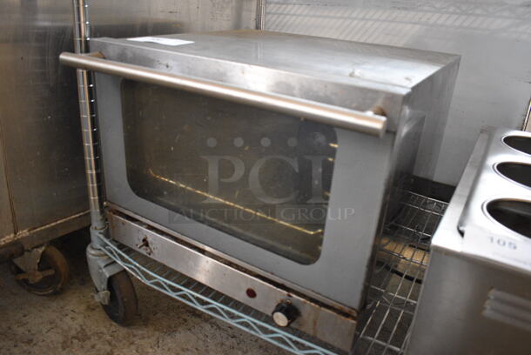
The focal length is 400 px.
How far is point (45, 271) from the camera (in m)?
0.853
